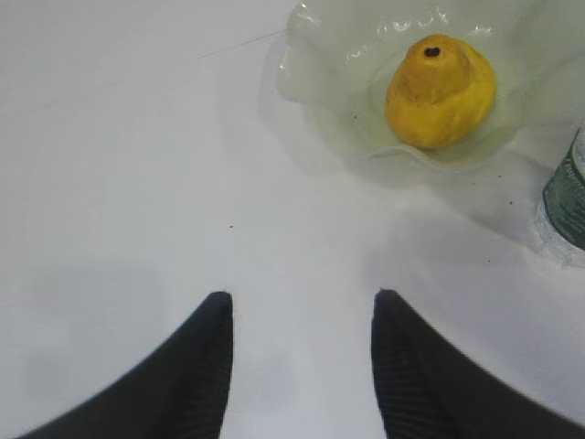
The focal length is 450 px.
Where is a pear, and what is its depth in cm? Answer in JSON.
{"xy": [440, 89], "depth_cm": 27.8}
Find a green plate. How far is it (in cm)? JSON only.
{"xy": [328, 64], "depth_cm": 36.7}
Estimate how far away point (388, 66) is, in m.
0.379
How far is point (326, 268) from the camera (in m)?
0.309
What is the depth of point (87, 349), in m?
0.319
